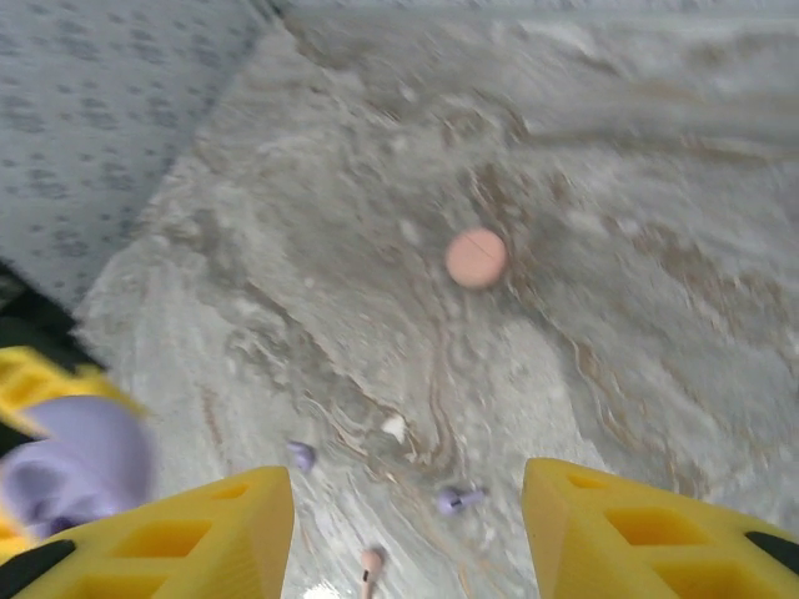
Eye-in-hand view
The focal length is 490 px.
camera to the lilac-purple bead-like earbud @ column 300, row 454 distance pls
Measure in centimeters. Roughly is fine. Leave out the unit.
40
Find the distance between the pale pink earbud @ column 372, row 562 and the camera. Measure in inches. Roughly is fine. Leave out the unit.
14
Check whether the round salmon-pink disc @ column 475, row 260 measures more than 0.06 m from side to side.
No.
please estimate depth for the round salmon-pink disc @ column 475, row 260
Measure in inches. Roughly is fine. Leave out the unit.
15
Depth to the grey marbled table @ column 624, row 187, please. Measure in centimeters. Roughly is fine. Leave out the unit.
38
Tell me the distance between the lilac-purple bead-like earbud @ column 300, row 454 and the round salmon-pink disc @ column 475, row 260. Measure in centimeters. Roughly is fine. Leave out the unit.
21
